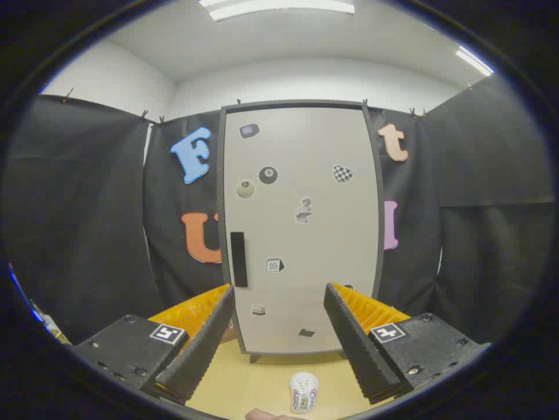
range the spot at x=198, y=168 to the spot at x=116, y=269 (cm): 80.6
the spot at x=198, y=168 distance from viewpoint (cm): 96.7
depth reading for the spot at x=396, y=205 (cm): 88.5
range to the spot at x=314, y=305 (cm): 40.2
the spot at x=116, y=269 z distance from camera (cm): 70.3
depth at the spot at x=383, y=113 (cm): 90.1
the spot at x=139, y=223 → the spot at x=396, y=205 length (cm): 145.9
